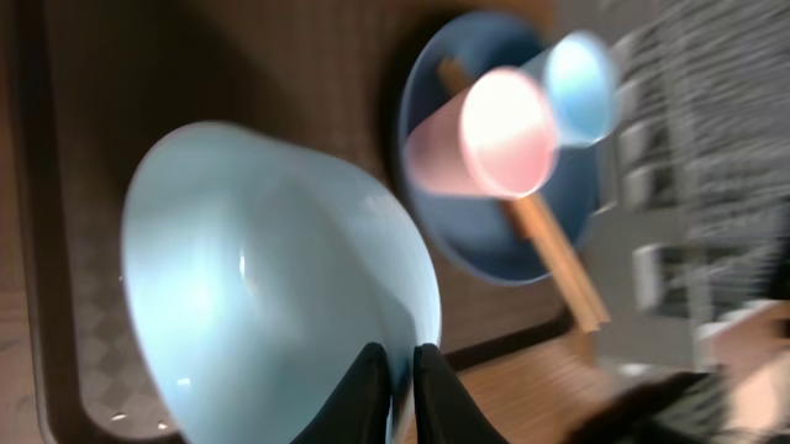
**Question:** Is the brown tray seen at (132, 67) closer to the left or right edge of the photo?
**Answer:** left

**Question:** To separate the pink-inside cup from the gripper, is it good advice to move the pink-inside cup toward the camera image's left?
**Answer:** no

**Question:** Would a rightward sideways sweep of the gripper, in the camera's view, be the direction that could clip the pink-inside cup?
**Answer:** yes

